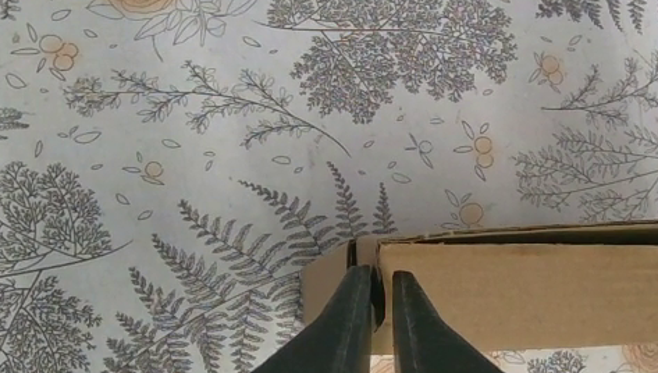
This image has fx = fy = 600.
> Range to the box at (x=653, y=292), in inches? Reply in plain English.
The camera is 6.7 inches from the box at (x=653, y=292).
> How far off is pixel (x=501, y=333) from whoever took this picture, in inches? Reply in plain English.
Pixel (x=501, y=333) sits about 6.4 inches away.
> How far is pixel (x=143, y=209) from the box at (x=653, y=292), in inches? Reply in plain English.
My estimate is 8.5 inches.
> i need the depth for pixel (x=320, y=78)
I need it in inches. Reply in plain English.
Its depth is about 11.9 inches.
